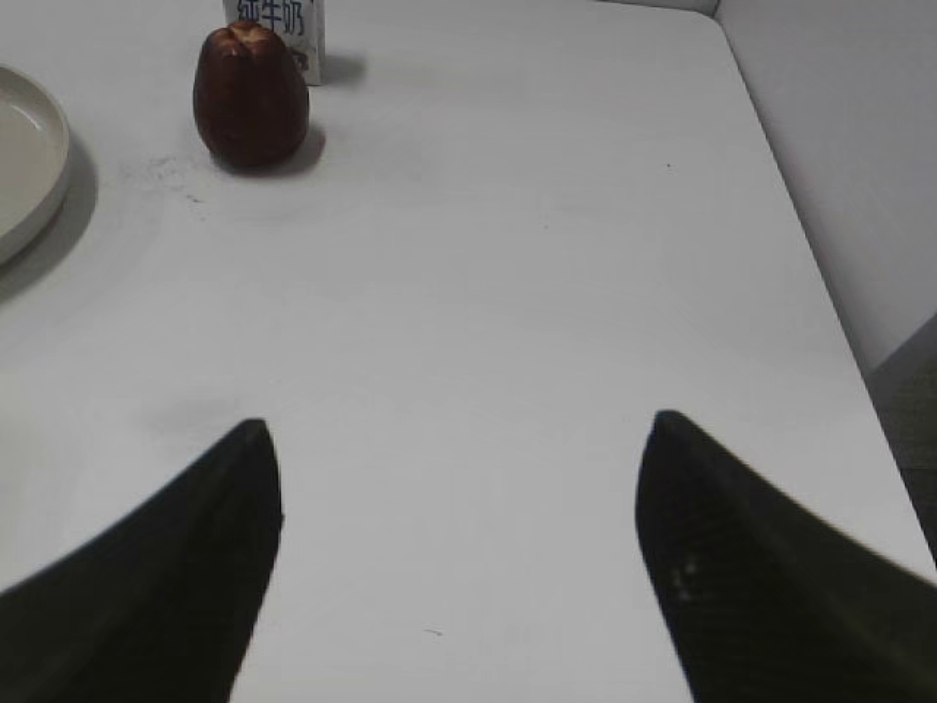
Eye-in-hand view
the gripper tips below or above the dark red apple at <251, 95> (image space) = below
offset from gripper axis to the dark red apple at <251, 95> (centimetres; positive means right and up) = -12.1, 1.9
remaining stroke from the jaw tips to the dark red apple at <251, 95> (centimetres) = 35.5
